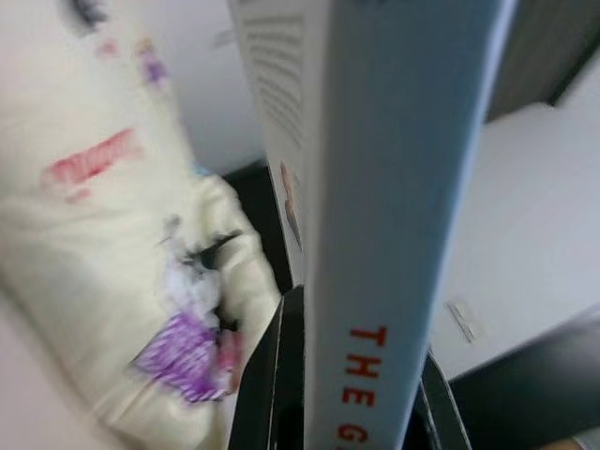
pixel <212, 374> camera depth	41.8 centimetres
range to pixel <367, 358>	5.3 centimetres
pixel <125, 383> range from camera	34.6 centimetres
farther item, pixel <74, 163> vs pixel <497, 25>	pixel <74, 163>
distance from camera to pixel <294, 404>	6.6 centimetres
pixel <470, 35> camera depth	4.0 centimetres
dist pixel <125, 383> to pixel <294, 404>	34.2 centimetres
